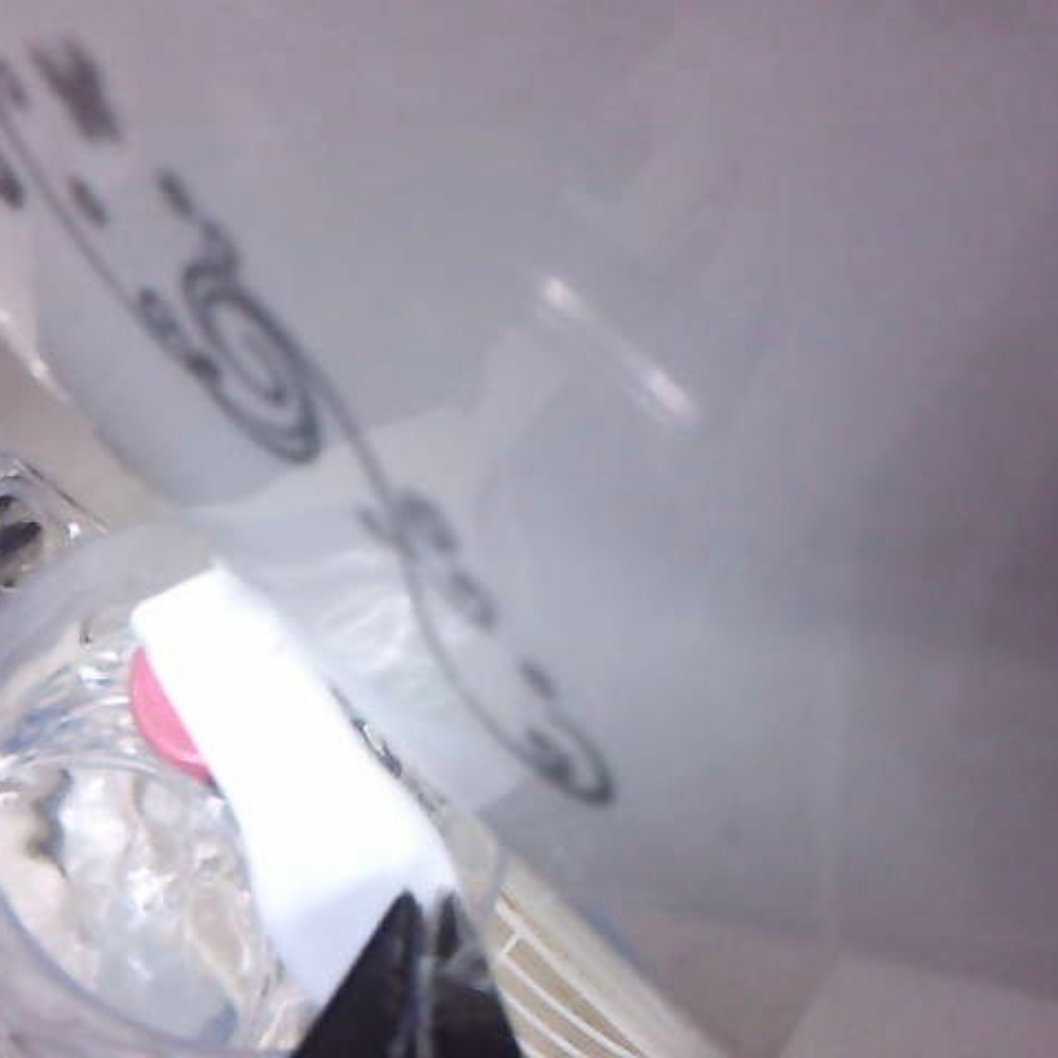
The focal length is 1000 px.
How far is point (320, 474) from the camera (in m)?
0.063
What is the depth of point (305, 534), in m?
0.073
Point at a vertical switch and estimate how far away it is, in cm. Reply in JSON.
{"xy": [267, 761], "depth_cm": 9.6}
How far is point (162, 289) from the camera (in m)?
0.063
